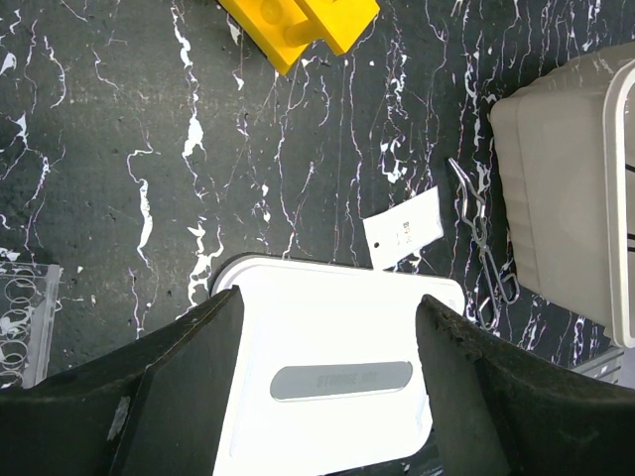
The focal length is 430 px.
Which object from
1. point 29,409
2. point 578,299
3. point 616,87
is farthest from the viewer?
point 578,299

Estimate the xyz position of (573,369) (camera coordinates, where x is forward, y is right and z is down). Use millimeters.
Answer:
(693, 429, 219)

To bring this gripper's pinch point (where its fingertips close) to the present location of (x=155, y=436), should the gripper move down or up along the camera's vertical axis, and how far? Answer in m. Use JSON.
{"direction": "down", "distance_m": 0.017}

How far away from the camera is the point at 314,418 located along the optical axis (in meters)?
0.41

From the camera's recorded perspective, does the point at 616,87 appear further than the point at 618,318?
No

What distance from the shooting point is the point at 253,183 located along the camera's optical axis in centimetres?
34.2

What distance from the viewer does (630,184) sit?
0.54m

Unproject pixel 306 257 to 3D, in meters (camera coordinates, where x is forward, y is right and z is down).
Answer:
(0.381, -0.010, 0.017)

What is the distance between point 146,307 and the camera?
12.62 inches

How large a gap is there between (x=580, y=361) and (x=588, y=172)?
1.536 feet

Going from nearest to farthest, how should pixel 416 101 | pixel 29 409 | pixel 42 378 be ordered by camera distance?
pixel 29 409, pixel 42 378, pixel 416 101

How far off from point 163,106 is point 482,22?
328 millimetres

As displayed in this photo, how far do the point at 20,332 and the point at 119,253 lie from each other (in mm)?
78

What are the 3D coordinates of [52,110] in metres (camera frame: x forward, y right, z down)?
(0.266, -0.162, -0.078)

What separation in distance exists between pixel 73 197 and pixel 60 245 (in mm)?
33

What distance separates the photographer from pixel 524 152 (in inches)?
16.86

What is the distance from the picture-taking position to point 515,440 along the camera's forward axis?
0.214 feet

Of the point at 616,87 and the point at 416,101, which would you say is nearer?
the point at 616,87

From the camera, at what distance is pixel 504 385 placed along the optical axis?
7.0 centimetres

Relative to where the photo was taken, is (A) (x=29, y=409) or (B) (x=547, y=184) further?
(B) (x=547, y=184)

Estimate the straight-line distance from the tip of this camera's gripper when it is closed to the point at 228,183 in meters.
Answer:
0.20

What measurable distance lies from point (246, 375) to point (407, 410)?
208mm

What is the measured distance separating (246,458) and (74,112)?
30.6cm

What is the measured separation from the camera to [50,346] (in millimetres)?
290

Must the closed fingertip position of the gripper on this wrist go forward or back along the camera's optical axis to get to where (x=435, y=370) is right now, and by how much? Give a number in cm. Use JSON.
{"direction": "back", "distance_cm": 3.4}

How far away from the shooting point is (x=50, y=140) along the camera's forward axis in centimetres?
26.9

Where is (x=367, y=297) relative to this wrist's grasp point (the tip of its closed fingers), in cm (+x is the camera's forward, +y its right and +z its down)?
(26.4, 4.6, 3.8)
